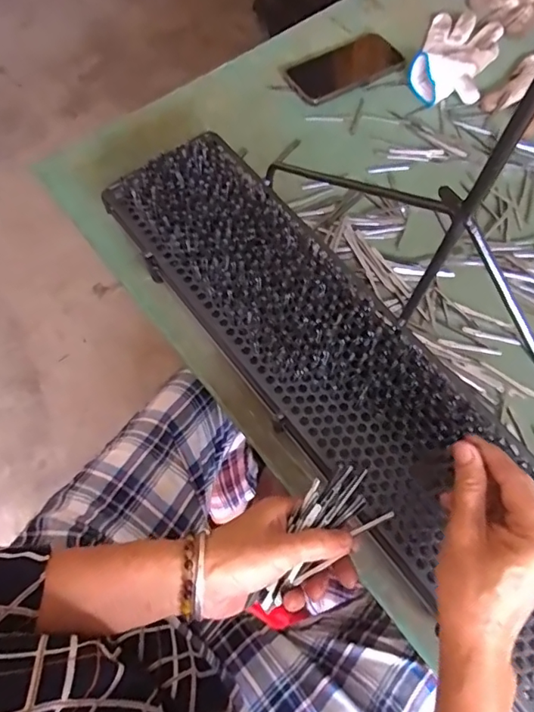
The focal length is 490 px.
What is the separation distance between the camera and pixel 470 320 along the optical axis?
53.4cm

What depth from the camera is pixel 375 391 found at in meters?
0.425

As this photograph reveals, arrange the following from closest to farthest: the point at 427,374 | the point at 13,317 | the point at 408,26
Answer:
the point at 427,374 → the point at 408,26 → the point at 13,317

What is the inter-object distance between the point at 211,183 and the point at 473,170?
0.341 meters

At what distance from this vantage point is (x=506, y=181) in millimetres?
602

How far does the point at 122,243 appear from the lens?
57.5 cm

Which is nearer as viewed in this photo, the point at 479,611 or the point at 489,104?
the point at 479,611

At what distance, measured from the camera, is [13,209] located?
1.417 metres

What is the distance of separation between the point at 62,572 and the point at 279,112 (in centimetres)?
58.9

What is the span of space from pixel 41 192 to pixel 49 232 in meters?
0.247

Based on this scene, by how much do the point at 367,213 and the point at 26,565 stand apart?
0.486 metres

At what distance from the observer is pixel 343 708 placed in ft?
1.497

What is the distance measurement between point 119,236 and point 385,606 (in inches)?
18.72

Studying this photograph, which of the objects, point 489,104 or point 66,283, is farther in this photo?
point 66,283

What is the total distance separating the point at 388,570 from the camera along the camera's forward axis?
0.451 meters

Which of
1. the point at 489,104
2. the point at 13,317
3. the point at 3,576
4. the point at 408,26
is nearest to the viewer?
the point at 3,576

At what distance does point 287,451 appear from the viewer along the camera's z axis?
485 millimetres

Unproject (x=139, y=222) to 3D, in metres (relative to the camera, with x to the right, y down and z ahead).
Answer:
(-0.130, -0.137, 0.499)

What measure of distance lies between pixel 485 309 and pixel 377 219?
0.534 ft

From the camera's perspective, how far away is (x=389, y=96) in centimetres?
65.9

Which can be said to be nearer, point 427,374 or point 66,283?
point 427,374

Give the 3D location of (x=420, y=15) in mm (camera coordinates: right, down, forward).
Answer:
(235, -522, 720)

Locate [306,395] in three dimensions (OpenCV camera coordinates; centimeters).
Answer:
(3.5, 3.4, 43.1)
